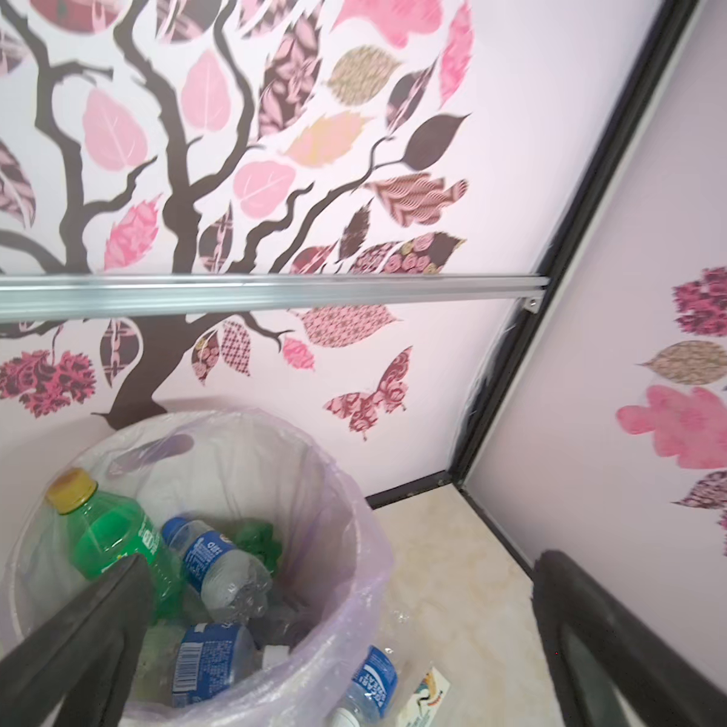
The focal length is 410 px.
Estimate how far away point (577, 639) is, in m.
0.081
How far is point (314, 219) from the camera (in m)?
0.466
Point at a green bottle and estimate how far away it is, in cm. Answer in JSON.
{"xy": [111, 531], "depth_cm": 33.9}
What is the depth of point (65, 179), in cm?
33.8
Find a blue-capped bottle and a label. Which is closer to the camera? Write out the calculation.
Blue-capped bottle: pixel (228, 577), depth ~ 39.4 cm
Label: pixel (204, 667), depth ~ 29.0 cm
Depths: 29.0 < 39.4
Closer: label
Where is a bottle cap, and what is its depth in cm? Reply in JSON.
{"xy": [74, 486], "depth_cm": 32.4}
